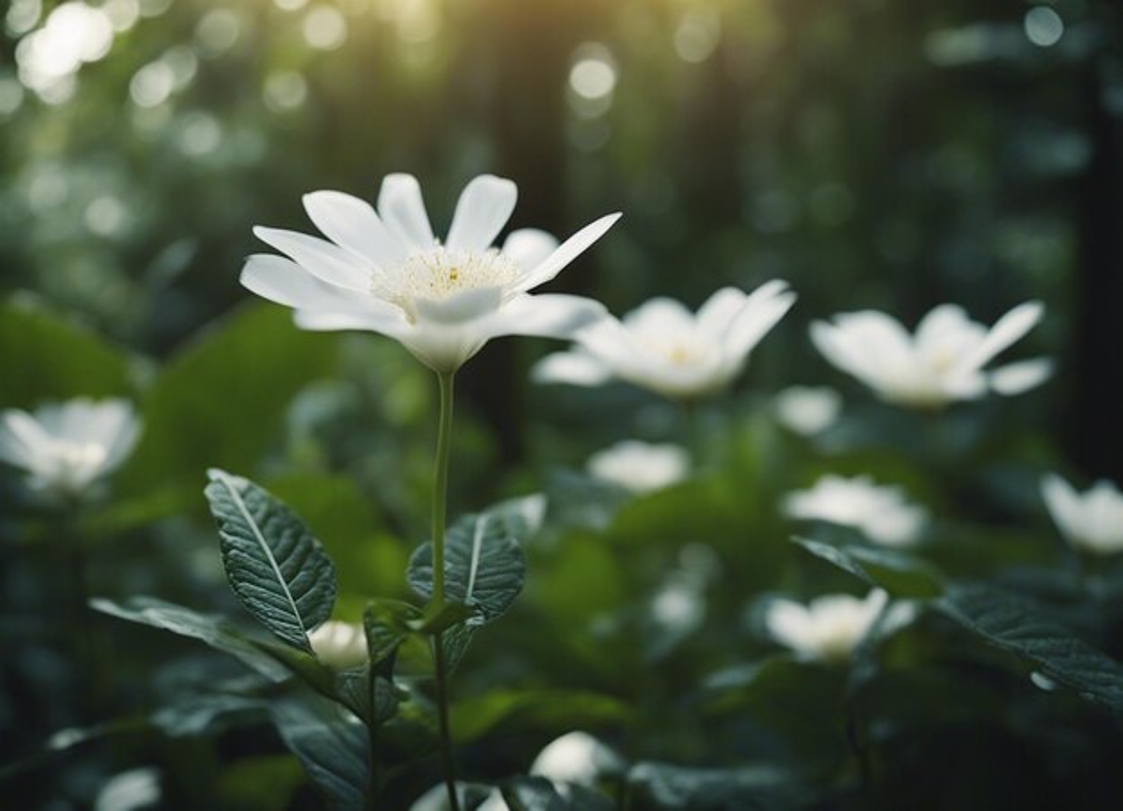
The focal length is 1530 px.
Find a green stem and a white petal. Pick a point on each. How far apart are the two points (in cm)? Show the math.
Green stem: pixel (442, 488), depth ≈ 27.9 cm
White petal: pixel (302, 287), depth ≈ 27.2 cm
Difference across the image ≈ 4.4 cm
Depth difference = 27.9 − 27.2 = 0.7 cm
Straight-line distance = √(difference across the image² + depth difference²) = √(4.4² + 0.7²) = 4.5 cm
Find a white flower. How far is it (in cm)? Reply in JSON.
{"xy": [422, 271], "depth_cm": 30.7}
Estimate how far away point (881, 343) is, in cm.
42.1
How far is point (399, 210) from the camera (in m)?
0.320
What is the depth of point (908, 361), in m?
0.414
